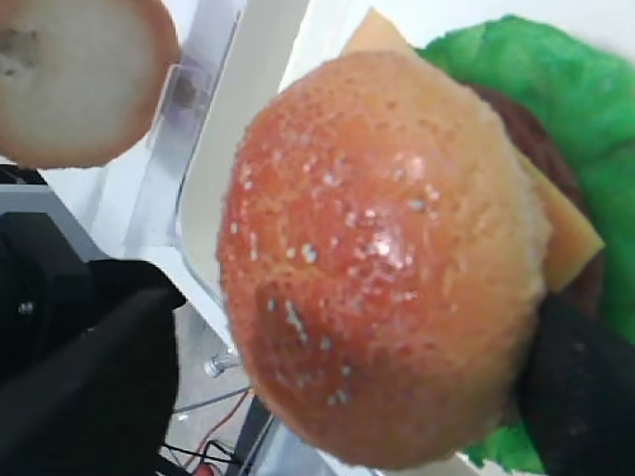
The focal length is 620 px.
Query: If we only count the gripper's forward direction, how far is the bun at (57, 50) from the fingertips?
(A) 0.154 m
(B) 0.096 m
Result: (A) 0.154 m
Query: Would you say the bun at (57, 50) is left or right of the gripper?
(A) left
(B) right
Result: (A) left
